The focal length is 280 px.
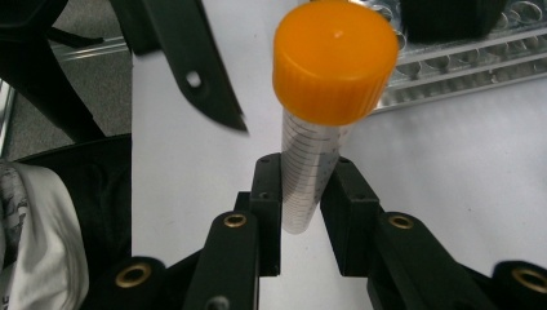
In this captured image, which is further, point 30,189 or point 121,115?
point 121,115

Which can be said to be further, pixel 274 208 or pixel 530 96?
pixel 530 96

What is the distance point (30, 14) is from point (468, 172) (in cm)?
41.6

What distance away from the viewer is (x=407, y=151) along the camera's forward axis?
0.231m

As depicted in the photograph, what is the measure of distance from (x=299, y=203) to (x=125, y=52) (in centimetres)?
133.8

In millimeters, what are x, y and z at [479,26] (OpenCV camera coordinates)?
(48, -30, 65)

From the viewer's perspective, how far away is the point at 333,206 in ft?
0.286

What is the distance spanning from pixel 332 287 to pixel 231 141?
13.9 centimetres

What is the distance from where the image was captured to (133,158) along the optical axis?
0.805 feet

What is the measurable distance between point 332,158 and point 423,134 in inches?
7.92

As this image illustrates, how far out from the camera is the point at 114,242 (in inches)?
13.17

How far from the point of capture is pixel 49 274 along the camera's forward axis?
27.3cm

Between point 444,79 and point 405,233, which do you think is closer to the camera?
point 405,233

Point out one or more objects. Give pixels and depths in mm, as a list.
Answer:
- orange cap (336, 58): 36 mm

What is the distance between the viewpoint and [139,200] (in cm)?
23.0

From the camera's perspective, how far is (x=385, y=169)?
0.226 metres

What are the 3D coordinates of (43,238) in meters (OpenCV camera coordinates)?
(-0.239, 0.087, 0.290)

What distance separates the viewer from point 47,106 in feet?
1.372
